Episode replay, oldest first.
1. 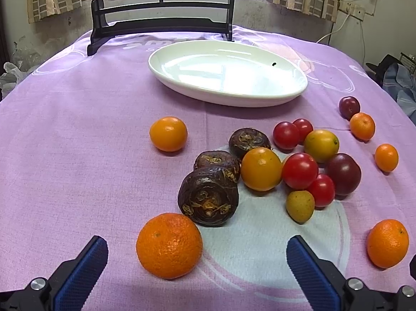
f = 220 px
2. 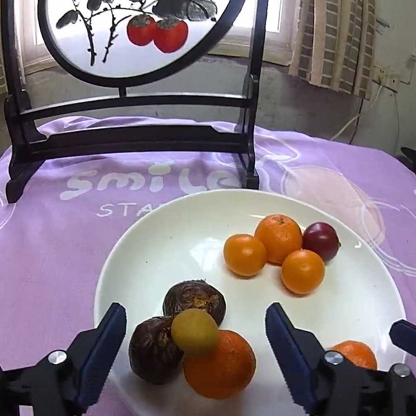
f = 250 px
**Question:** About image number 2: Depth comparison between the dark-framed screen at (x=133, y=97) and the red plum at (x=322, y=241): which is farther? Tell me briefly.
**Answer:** That's the dark-framed screen.

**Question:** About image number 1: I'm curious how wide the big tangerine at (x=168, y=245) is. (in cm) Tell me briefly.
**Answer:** Around 4.2 cm, I'd say.

